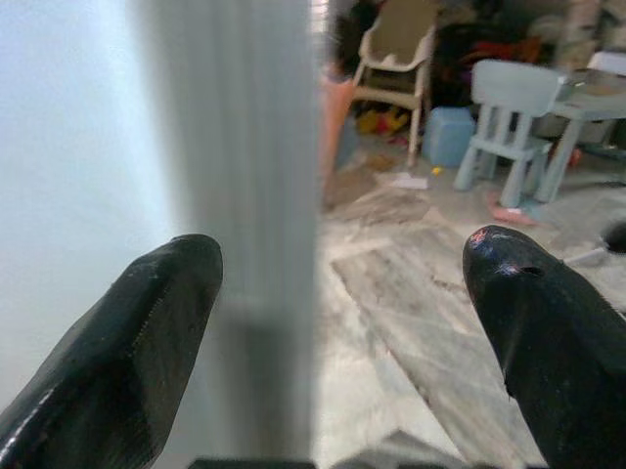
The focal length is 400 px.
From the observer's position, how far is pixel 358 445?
877 millimetres

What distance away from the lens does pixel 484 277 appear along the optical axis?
0.280 ft

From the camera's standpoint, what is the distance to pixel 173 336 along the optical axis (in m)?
0.072

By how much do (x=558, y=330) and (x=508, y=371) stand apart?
1.8 centimetres

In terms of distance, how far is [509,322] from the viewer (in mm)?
78

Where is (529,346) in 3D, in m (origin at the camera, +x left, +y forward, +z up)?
(-0.039, 0.072, -0.021)

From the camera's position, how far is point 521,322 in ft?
0.245

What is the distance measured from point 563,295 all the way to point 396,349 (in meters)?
1.100

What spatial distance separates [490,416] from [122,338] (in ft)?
3.517

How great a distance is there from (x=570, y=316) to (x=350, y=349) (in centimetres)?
108.4

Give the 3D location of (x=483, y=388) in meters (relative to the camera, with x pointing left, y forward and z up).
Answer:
(-0.423, 1.005, -0.396)

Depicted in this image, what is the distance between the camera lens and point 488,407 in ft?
3.143

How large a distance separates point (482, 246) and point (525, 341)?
0.082 ft

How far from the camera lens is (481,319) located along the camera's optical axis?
89mm

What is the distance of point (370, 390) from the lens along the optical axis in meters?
0.994

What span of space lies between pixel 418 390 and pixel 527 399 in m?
1.014

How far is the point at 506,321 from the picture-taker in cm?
7.9

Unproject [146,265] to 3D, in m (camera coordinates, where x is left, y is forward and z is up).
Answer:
(0.032, 0.075, -0.006)
